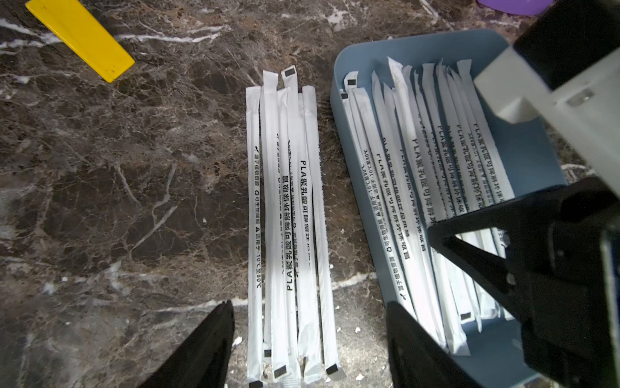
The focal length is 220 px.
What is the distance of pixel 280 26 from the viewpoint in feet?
0.737

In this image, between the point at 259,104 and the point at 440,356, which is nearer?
the point at 440,356

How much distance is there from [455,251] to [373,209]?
0.060 metres

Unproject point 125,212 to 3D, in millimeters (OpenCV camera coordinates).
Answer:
(-144, 18, 175)

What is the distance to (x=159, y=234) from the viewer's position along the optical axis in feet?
0.577

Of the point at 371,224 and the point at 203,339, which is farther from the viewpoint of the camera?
the point at 371,224

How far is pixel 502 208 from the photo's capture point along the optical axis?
109 mm

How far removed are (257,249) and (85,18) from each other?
21.7cm

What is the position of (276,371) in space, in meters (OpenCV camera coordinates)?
(-0.022, 0.132, 0.167)

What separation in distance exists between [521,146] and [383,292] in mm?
188

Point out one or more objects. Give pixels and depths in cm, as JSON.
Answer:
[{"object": "marble", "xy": [117, 201], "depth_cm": 17.6}, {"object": "storage box", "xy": [527, 154], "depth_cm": 20.7}]

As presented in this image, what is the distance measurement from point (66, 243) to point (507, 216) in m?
0.289

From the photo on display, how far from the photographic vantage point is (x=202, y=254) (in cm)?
17.7

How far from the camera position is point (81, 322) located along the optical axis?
159mm

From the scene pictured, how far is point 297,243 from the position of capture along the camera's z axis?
18.4cm

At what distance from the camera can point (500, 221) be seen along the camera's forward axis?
11.1 centimetres

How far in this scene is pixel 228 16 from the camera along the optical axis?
21.8cm

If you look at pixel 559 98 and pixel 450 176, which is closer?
pixel 559 98
